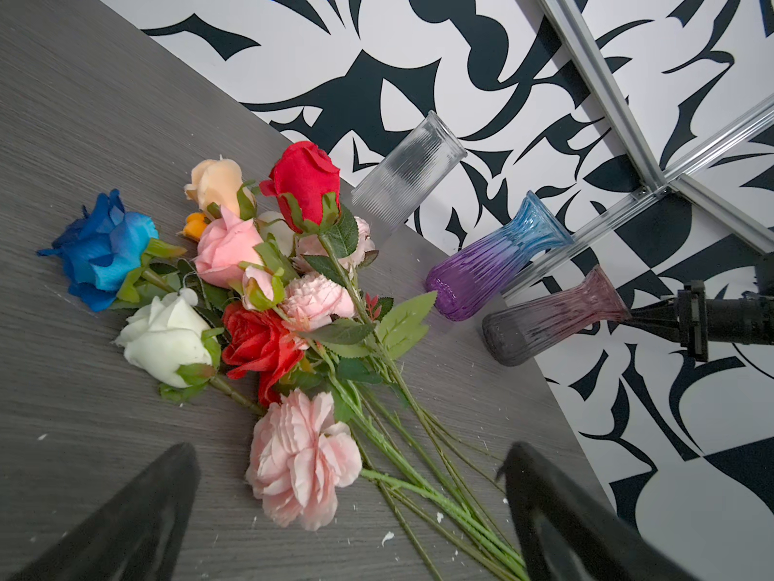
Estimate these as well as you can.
> Is the flowers more than 3 centimeters out of line with the gripper's direction of pointing? True or false?
true
> Relative to the flowers at <270, 318>, where is the pink ruffled bloom at <302, 463> along the camera's left/right, up/down and forward/back axes? (in cm) Use signs: + is left and down and forward.
(-2.7, +8.0, -3.1)
